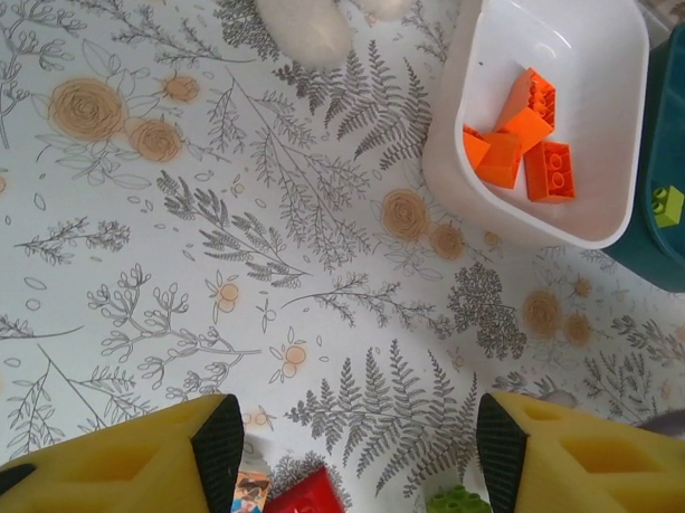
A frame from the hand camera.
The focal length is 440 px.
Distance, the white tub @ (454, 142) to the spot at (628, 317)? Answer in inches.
10.3 in.

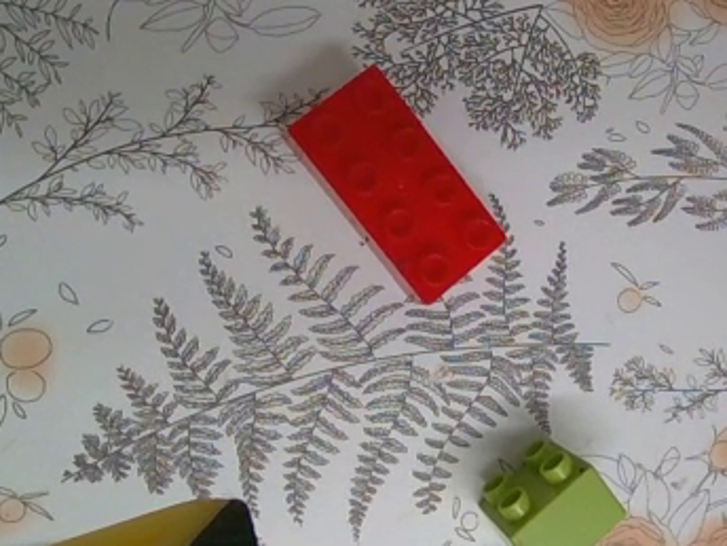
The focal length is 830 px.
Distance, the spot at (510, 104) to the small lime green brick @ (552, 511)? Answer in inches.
4.9 in.

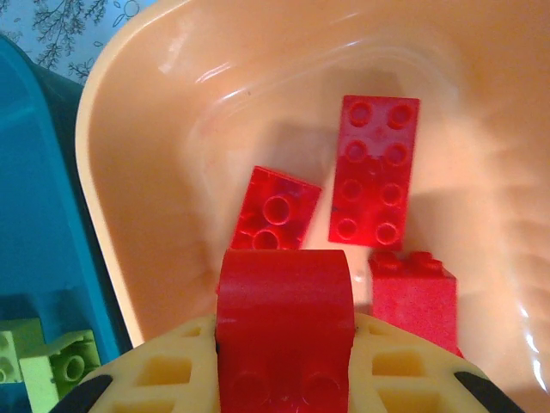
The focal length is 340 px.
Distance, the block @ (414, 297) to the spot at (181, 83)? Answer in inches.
5.0 in.

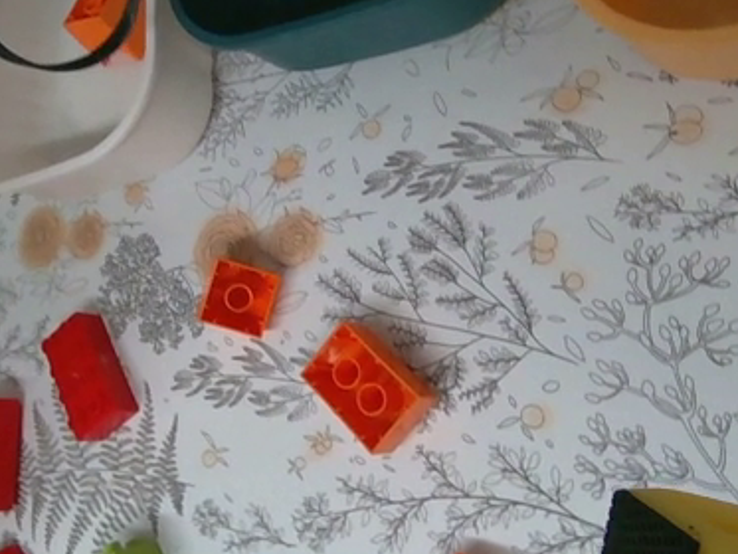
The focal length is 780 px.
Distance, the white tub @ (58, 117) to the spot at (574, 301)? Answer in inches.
13.2 in.

